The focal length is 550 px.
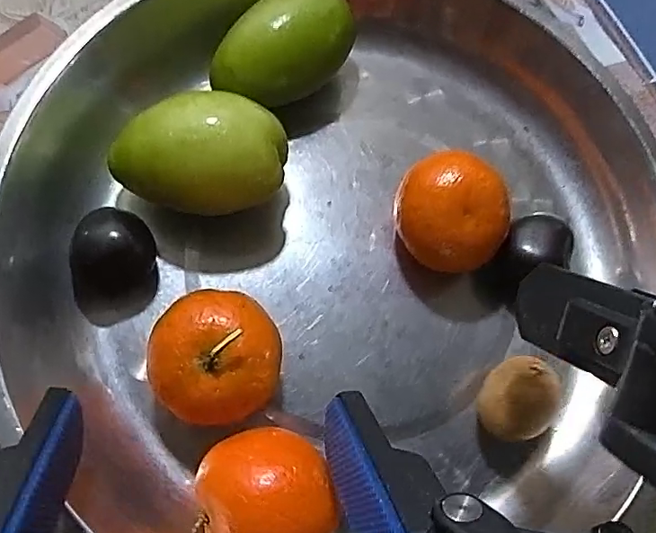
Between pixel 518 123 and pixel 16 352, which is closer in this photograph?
pixel 16 352

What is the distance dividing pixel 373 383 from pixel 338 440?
5.8cm

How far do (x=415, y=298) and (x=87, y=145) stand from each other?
119 millimetres

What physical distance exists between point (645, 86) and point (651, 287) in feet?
0.39

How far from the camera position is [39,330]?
141mm

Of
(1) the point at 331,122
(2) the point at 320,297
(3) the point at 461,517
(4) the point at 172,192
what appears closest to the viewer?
(3) the point at 461,517

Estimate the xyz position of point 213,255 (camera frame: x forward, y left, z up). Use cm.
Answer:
(17.4, 3.7, 0.3)

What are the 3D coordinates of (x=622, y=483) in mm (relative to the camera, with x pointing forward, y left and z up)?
(146, -96, -66)

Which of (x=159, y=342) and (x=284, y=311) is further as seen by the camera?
(x=284, y=311)

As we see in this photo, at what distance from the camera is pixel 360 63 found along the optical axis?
20.6 cm

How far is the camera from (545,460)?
0.556 feet

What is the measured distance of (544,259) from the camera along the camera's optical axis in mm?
169

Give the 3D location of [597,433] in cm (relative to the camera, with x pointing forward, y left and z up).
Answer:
(16.7, -9.5, -5.6)

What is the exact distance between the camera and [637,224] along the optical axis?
18.3 centimetres

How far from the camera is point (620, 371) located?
9.9cm

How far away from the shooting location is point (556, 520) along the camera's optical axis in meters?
0.15

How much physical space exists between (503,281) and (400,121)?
0.227 feet

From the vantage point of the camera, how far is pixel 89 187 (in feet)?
0.55

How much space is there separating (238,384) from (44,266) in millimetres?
70

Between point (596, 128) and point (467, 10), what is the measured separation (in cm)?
6.7

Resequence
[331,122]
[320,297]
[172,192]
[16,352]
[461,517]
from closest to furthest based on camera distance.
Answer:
[461,517], [16,352], [172,192], [320,297], [331,122]

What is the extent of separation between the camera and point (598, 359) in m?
0.11

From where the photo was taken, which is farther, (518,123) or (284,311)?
(518,123)
